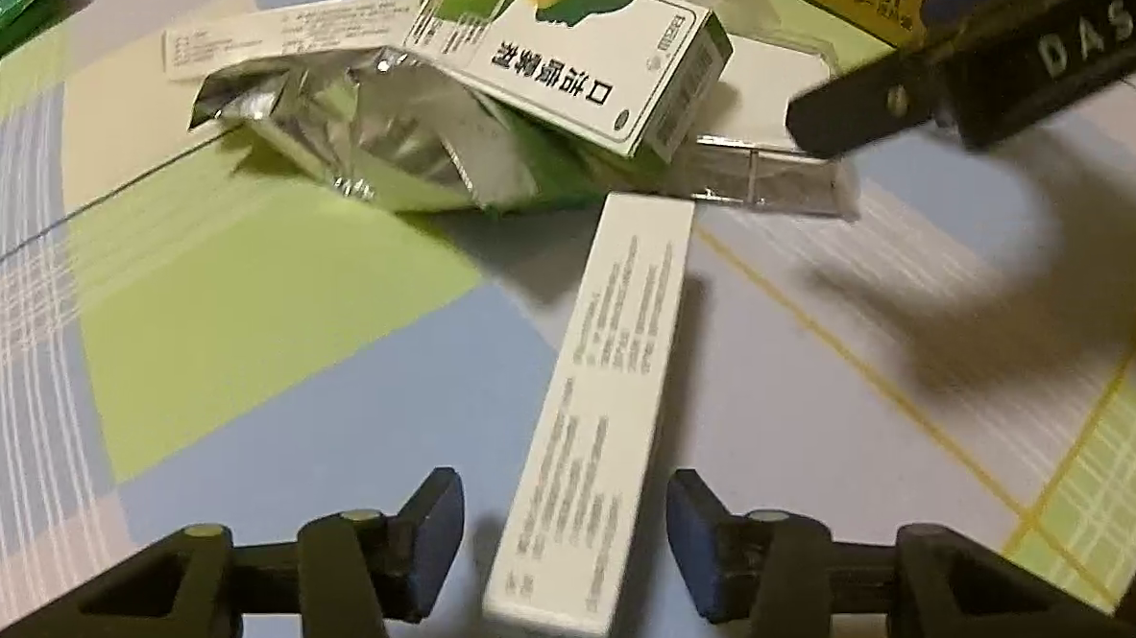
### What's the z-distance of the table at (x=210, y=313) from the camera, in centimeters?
24.5 centimeters

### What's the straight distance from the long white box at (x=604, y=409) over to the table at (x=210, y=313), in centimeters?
16.8 centimeters

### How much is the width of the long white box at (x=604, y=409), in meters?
0.026 meters

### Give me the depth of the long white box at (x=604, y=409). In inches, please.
6.2 inches

